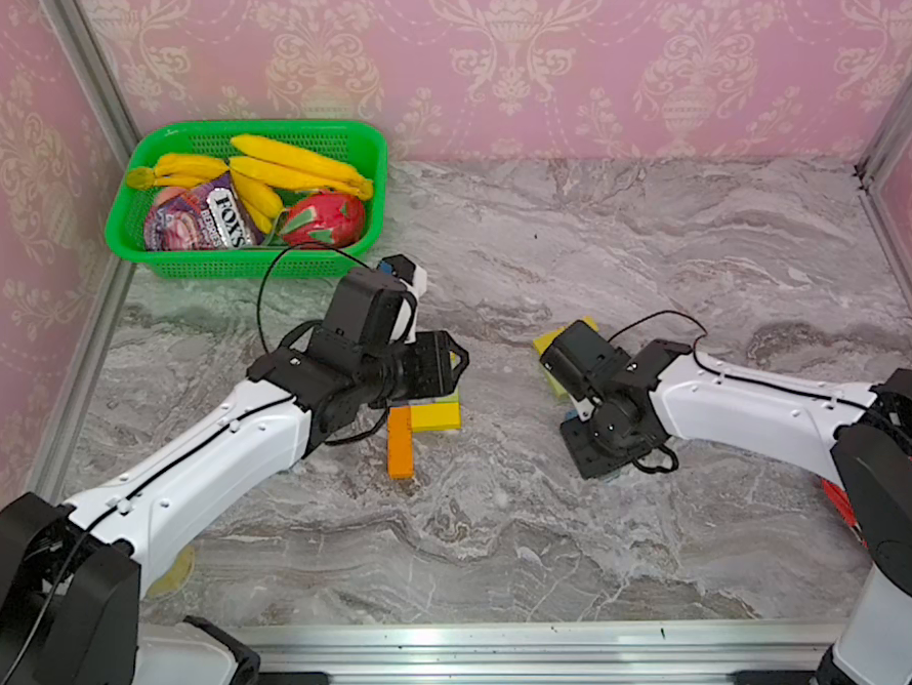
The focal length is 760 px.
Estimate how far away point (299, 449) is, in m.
0.593
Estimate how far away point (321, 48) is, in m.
1.087
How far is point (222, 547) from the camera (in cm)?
86.3
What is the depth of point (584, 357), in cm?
74.5
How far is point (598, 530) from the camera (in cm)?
87.1
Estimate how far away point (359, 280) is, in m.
0.667
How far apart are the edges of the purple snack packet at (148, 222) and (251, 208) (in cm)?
13.9
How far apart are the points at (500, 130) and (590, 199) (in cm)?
17.9
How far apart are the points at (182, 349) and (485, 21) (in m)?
0.608
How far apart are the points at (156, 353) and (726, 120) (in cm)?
90.2
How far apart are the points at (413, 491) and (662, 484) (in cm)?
29.6
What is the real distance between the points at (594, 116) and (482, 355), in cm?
42.2
